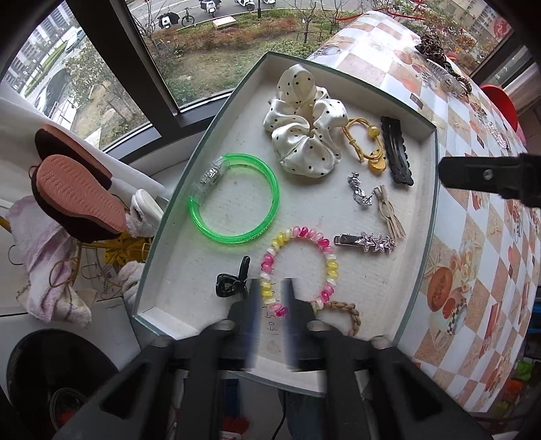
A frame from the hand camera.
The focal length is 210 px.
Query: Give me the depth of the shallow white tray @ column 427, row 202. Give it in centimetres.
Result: ~16.2 cm
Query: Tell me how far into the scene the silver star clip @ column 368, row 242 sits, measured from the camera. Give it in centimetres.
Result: ~16.7 cm
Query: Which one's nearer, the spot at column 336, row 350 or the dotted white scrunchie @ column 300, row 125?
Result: the spot at column 336, row 350
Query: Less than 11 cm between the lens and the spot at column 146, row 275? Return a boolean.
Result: false
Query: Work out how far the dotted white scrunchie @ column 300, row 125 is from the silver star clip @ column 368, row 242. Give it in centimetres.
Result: ~11.4 cm
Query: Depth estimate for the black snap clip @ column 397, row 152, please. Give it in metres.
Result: ~0.182 m
